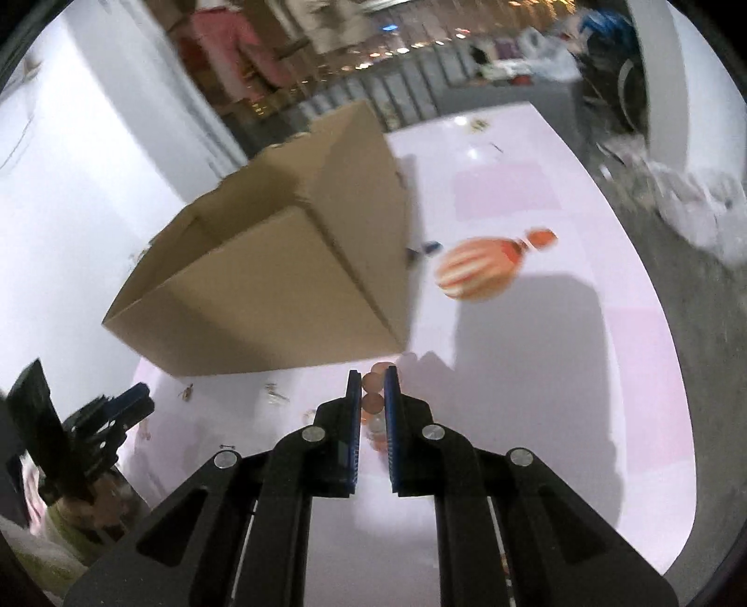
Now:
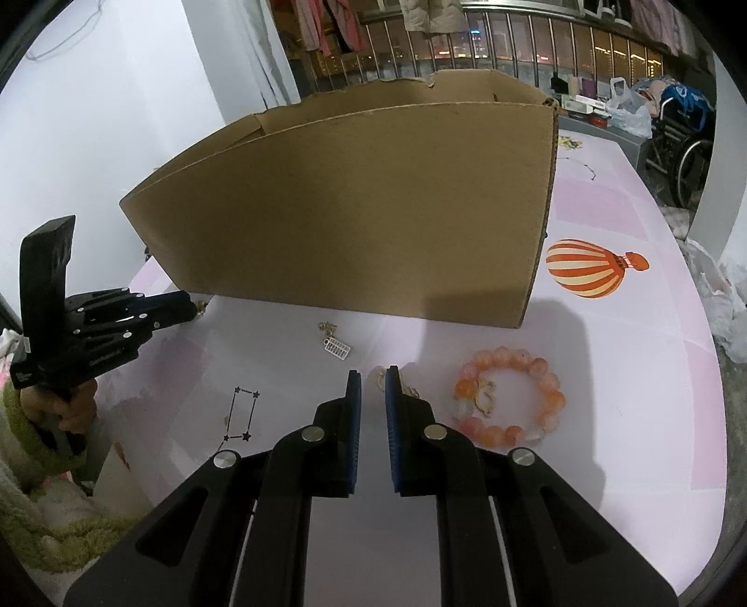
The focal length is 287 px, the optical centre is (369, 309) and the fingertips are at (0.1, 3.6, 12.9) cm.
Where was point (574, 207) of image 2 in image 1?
[476, 200]
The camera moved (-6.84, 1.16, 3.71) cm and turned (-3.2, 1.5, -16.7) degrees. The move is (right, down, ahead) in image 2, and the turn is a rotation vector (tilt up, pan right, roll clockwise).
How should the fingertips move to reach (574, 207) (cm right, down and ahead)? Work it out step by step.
Same point in image 1: (476, 200)
Lens distortion: too large to triangulate
Depth ≈ 20.0 cm
Right of the camera ≈ 18.7 cm
Down from the camera ≈ -9.3 cm
From the fingertips = (right, down, depth) - fingertips = (18.7, -9.3, 20.0) - (0.1, 3.6, 12.9) = (18.6, -12.9, 7.1) cm
If I closed now, would that point be between the fingertips? no
